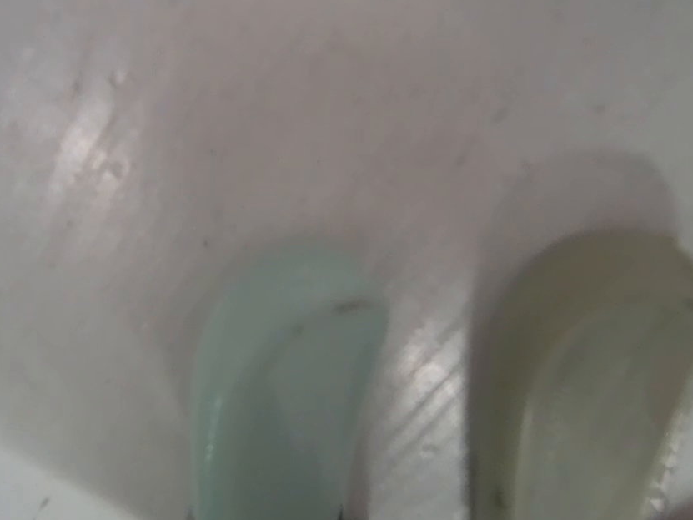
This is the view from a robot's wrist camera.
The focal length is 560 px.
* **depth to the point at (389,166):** 65 millimetres
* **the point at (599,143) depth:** 67 millimetres
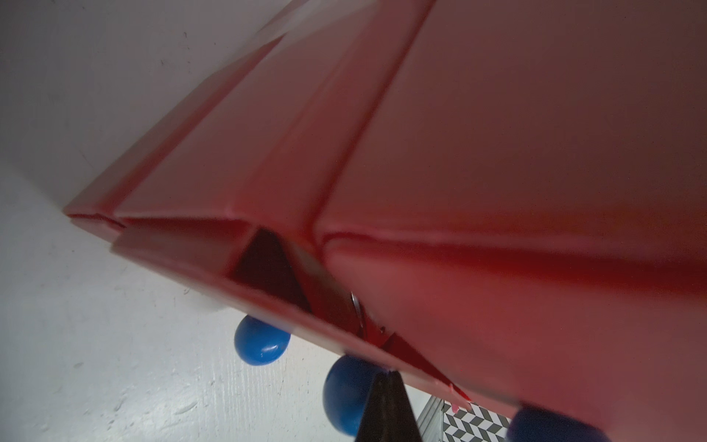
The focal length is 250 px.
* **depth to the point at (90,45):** 107 millimetres
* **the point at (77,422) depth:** 113 millimetres
